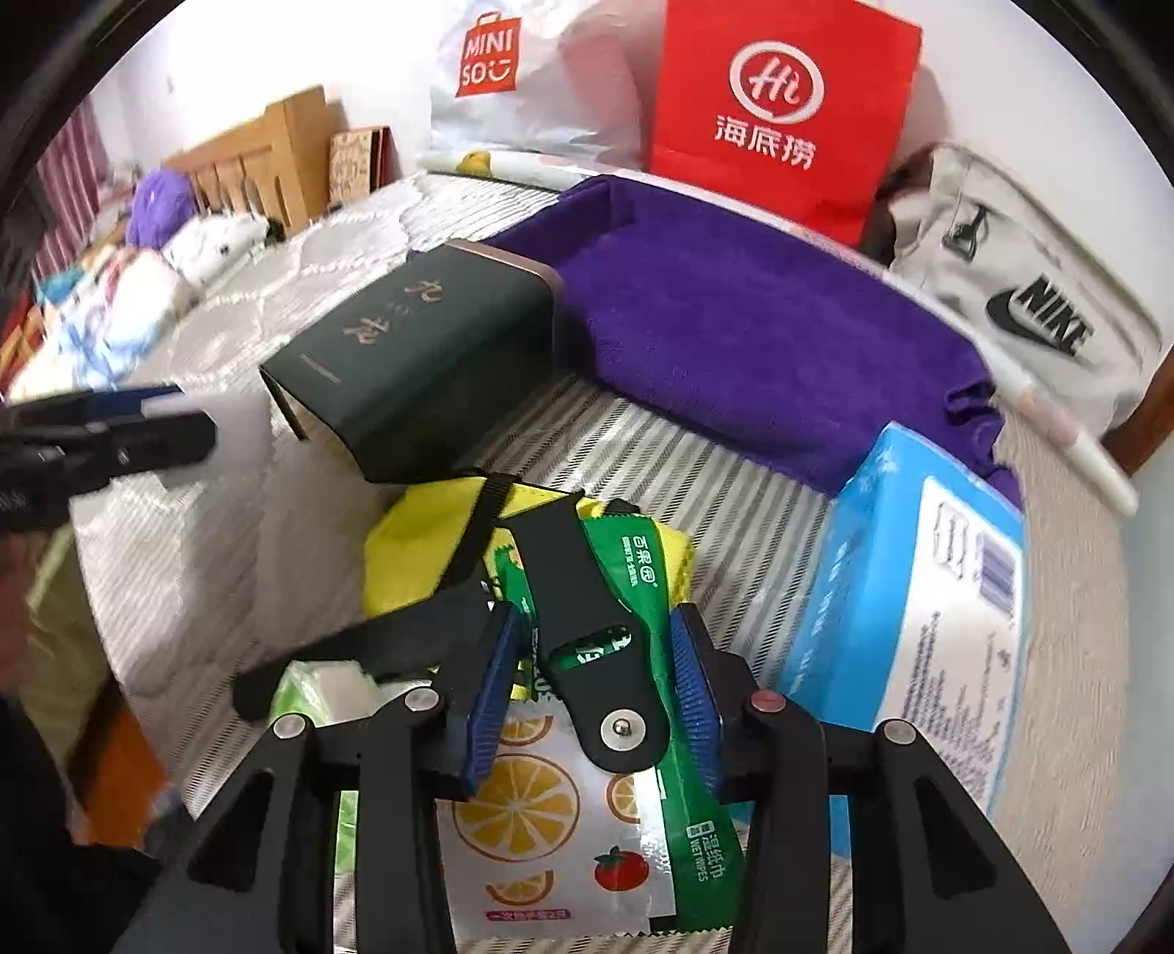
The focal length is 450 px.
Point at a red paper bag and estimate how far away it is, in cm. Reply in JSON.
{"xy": [760, 127], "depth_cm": 28.4}
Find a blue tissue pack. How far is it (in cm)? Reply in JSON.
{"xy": [910, 627], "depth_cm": 10.8}
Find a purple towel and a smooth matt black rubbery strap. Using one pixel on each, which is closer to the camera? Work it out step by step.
Purple towel: pixel (711, 316), depth ≈ 26.4 cm
Smooth matt black rubbery strap: pixel (577, 607), depth ≈ 11.8 cm
Comparison: 11.8 < 26.4
Closer: smooth matt black rubbery strap
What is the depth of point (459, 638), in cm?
12.0
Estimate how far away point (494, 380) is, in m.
0.18
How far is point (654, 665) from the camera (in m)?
0.11
